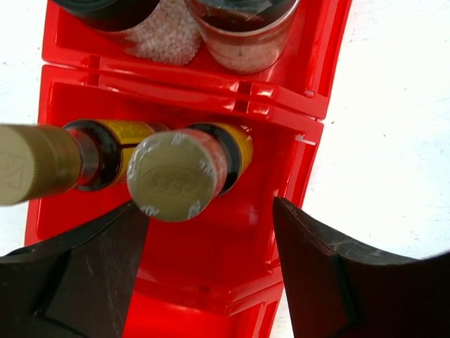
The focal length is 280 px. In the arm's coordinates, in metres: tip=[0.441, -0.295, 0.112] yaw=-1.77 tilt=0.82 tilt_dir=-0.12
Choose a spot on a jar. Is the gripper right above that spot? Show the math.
Jar: at (157, 31)
Going straight down, the gripper lands at: (224, 184)
Error right in the picture ≈ -0.035 m
Error up in the picture ≈ 0.100 m
Picture right, in the arm's axes = (cos(yaw), sin(yaw)) = (cos(-1.77), sin(-1.77)) = (-0.198, -0.980)
Picture up, in the arm's axes = (-sin(yaw), cos(yaw)) = (0.980, -0.198)
Move = error right · picture right + error up · picture up = -0.035 · (-0.198, -0.980) + 0.100 · (0.980, -0.198) = (0.105, 0.015) m
Goal = tip + move = (0.441, -0.295) + (0.105, 0.015) = (0.546, -0.280) m
Distance to move = √(0.105² + 0.015²) = 0.106 m
Lined up (within 0.02 m)? 0.106 ≥ 0.02, so no
